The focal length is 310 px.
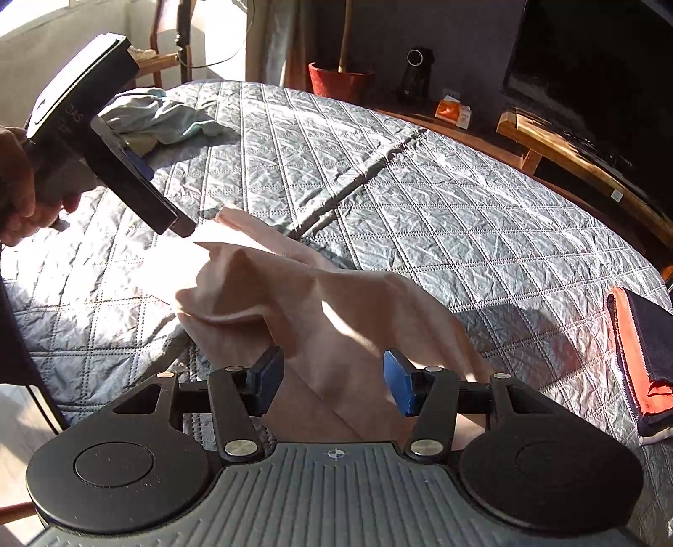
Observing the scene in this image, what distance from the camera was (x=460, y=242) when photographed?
1.088 ft

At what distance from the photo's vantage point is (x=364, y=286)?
0.706 feet

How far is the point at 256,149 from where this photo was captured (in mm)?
418

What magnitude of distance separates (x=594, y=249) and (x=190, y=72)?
1.46m

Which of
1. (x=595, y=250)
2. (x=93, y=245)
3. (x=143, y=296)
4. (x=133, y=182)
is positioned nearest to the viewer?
(x=133, y=182)

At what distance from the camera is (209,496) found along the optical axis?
4.1 cm

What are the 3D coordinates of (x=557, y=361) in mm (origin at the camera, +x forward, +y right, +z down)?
(241, 213, 76)

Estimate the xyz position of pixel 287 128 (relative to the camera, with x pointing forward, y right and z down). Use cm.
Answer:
(47.5, -8.0, -25.7)

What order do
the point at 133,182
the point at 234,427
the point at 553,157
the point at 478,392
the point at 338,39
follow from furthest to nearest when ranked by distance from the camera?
1. the point at 338,39
2. the point at 553,157
3. the point at 133,182
4. the point at 478,392
5. the point at 234,427

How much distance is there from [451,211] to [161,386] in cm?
37.6

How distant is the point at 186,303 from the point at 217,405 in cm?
18.1

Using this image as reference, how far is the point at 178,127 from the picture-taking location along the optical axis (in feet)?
1.36

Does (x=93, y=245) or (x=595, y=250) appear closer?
(x=93, y=245)

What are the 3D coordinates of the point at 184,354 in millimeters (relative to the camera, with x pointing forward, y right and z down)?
(211, -112, 53)

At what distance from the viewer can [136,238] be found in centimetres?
28.1

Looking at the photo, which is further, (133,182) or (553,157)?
(553,157)

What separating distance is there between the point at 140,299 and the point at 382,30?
1.21m

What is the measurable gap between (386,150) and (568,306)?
33.7 cm

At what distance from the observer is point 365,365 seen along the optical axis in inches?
7.90

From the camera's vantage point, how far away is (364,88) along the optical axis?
0.99 m

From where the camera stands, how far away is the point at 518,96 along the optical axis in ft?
2.60

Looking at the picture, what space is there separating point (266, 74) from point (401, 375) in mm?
1379

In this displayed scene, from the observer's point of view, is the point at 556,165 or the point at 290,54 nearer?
the point at 556,165
